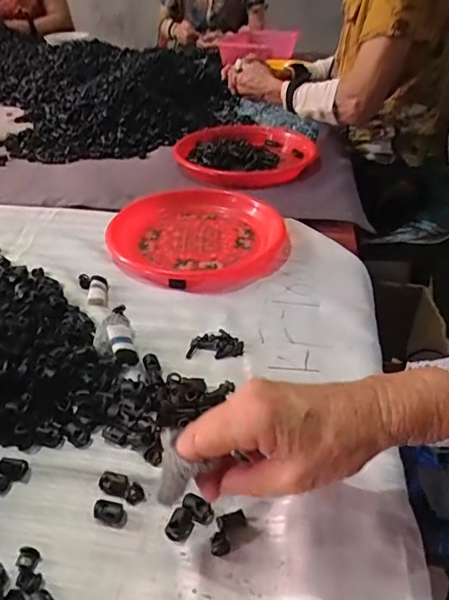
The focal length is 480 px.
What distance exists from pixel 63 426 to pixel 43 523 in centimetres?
7.4

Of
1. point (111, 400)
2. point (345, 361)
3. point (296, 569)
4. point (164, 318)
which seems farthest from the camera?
point (164, 318)

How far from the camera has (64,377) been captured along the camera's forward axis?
41.1cm

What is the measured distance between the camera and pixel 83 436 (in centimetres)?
37.9

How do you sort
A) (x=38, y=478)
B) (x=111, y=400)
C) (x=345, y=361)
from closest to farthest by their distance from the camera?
(x=38, y=478) < (x=111, y=400) < (x=345, y=361)

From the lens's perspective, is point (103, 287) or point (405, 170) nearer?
point (103, 287)

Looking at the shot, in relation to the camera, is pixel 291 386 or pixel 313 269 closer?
pixel 291 386

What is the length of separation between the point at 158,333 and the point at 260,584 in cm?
25.1

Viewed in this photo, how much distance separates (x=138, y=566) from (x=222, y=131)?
69.3 centimetres

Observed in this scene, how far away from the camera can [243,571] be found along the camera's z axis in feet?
1.02

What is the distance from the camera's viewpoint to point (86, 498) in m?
0.35

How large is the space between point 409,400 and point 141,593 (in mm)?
203

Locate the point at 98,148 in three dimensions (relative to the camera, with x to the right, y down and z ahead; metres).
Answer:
(-0.228, -0.273, 0.868)

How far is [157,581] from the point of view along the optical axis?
1.001 ft

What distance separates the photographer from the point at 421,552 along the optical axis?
0.32m

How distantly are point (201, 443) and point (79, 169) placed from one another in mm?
662

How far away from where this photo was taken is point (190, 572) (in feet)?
1.01

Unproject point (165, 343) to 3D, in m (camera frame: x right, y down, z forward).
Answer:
(-0.058, 0.043, 0.475)

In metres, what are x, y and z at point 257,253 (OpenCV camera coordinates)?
(0.040, -0.057, 0.590)

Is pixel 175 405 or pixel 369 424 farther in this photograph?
pixel 175 405

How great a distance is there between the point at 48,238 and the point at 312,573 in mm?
516

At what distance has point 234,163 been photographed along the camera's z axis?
29.95 inches

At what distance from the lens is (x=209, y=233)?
630mm
